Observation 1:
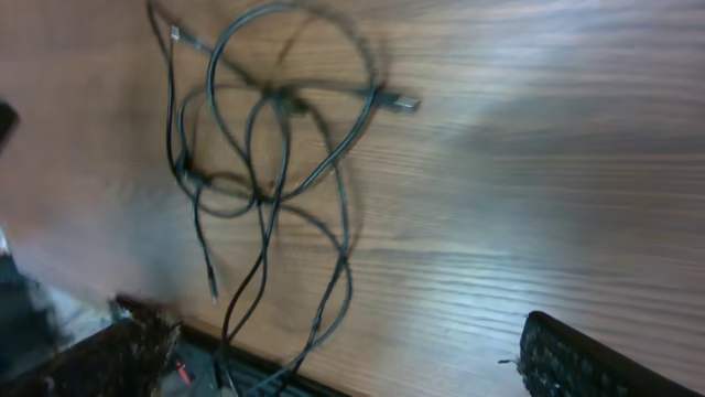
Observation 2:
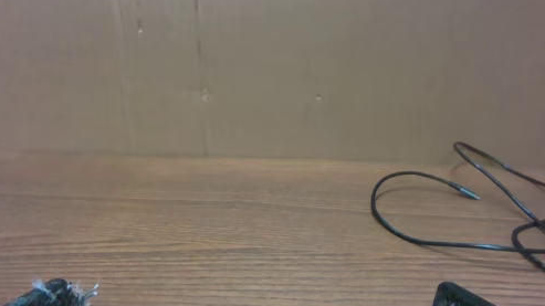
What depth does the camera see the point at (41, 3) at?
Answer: Maybe 58.1 cm.
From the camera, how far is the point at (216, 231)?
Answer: About 43.7 cm from the camera.
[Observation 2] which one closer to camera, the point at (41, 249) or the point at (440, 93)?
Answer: The point at (41, 249), I think.
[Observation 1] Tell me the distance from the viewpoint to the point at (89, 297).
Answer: I'd estimate 64.3 cm.
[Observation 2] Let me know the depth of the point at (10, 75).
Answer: That's 63.3 cm.
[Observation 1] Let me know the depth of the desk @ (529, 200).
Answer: The depth is 24.1 cm.
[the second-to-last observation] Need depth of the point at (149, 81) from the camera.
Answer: Around 38.6 cm.
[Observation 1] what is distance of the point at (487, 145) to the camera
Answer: I'd estimate 24.3 cm.
